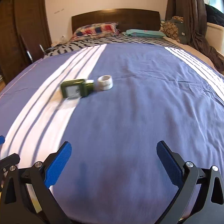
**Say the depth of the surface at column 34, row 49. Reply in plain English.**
Somewhere near 112.9 cm.

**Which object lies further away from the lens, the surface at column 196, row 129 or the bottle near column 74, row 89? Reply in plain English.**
Looks like the bottle near column 74, row 89.

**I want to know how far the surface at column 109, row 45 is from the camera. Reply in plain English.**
I'd estimate 65.3 cm.

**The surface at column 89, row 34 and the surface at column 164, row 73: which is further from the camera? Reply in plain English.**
The surface at column 89, row 34, by depth.

